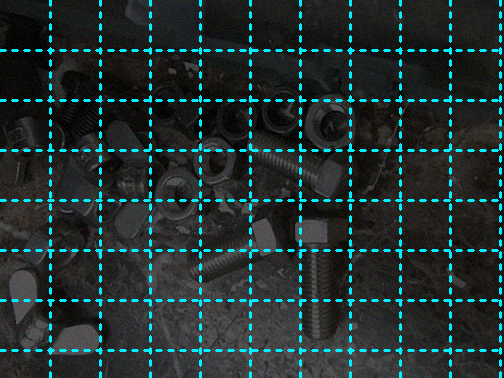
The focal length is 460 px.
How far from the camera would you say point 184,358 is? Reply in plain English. It's about 23.4 cm away.
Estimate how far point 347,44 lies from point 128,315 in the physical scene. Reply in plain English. 16.6 cm or so.
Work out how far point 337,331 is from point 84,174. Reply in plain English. Somewhere around 14.1 cm.
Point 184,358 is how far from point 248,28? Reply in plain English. Close to 15.4 cm.
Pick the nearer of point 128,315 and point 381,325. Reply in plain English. Point 381,325 is closest.
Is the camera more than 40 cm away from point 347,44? no
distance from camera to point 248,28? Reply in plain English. It's about 22.8 cm away.
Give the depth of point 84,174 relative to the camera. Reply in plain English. It's 24.1 cm away.
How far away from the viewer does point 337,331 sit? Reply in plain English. I'd estimate 20.7 cm.
